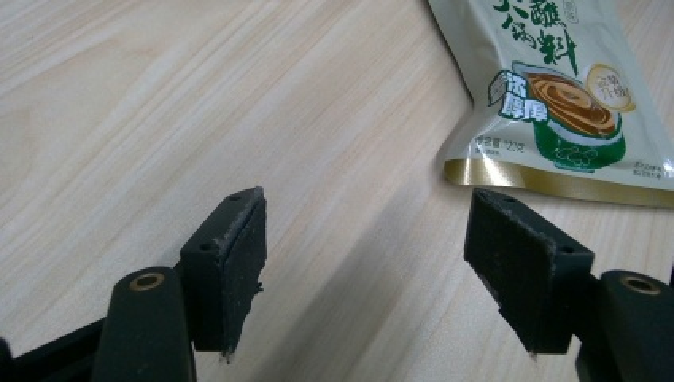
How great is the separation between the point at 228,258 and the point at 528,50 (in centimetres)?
17.5

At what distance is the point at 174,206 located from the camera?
128 mm

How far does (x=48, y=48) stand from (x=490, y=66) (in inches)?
7.36

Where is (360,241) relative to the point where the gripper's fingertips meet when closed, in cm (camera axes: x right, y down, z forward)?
(-0.1, 1.2, 2.0)

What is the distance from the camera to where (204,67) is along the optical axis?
0.151 m

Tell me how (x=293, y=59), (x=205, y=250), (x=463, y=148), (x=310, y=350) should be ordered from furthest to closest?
(x=293, y=59)
(x=463, y=148)
(x=310, y=350)
(x=205, y=250)

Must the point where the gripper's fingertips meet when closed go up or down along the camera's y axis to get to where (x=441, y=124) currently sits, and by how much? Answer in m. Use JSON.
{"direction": "up", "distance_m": 0.038}

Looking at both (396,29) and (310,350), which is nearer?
(310,350)

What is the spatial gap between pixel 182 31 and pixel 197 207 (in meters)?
0.086

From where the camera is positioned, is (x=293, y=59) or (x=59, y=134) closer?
(x=59, y=134)

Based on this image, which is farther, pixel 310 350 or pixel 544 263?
pixel 310 350

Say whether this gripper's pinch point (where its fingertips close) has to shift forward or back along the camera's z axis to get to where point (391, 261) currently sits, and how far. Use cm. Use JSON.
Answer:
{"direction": "forward", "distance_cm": 1.9}

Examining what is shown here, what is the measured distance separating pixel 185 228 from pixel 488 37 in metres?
0.148

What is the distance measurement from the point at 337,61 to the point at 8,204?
140 millimetres

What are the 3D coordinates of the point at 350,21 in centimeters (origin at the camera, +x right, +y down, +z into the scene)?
(0.7, -8.6, 17.3)

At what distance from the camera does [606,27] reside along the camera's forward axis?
0.640 ft

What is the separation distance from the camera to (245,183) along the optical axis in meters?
0.135

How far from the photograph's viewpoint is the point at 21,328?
4.25 inches

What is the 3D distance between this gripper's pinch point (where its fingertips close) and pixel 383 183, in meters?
0.033

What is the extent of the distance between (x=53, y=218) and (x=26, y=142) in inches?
1.32

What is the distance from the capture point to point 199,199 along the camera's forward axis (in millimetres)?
130

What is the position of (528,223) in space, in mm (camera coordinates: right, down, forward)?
(42, 7, 76)

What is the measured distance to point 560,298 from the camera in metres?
0.068

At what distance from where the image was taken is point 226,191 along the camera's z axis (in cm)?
13.3

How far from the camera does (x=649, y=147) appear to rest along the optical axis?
0.539 ft

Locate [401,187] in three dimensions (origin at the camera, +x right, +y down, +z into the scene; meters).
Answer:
(0.027, -0.002, 0.144)

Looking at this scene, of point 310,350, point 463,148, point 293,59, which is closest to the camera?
point 310,350
